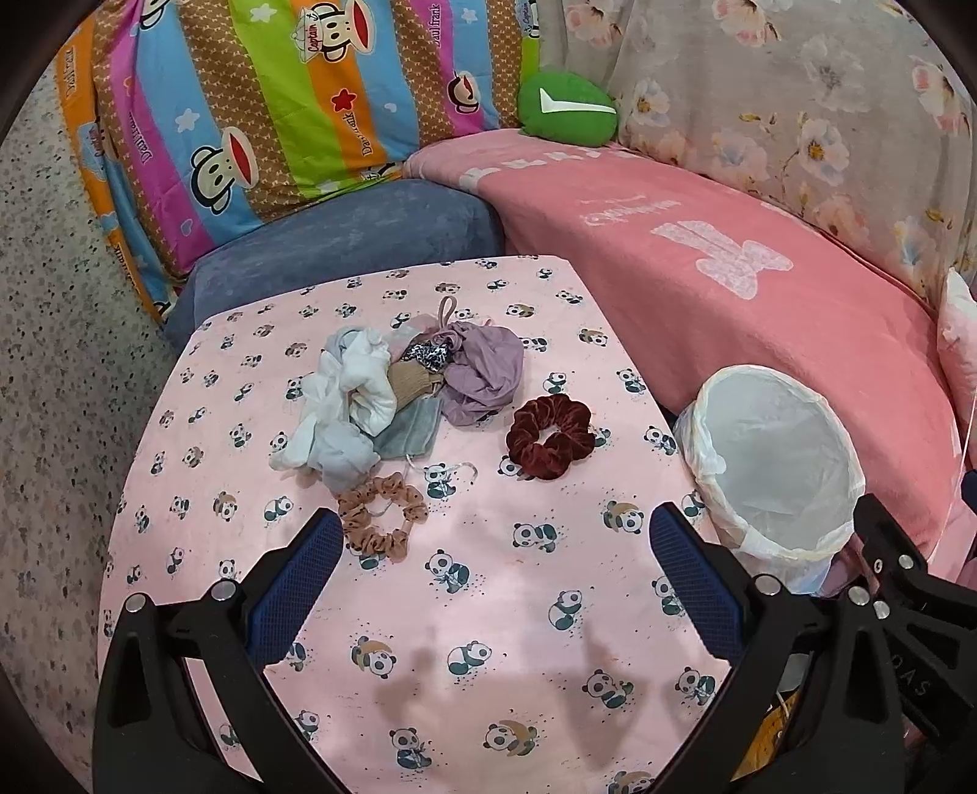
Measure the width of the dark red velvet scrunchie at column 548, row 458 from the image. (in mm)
Approximately 75mm.
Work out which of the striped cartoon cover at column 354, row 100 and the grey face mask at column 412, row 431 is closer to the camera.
The grey face mask is nearer the lens.
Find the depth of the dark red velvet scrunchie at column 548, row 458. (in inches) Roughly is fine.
12in.
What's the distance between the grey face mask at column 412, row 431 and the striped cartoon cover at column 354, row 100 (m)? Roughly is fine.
It comes to 0.94m.
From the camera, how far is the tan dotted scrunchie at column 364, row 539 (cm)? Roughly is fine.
Maybe 28cm.
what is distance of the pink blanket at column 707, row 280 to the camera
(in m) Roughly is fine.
Estimated at 0.46m.
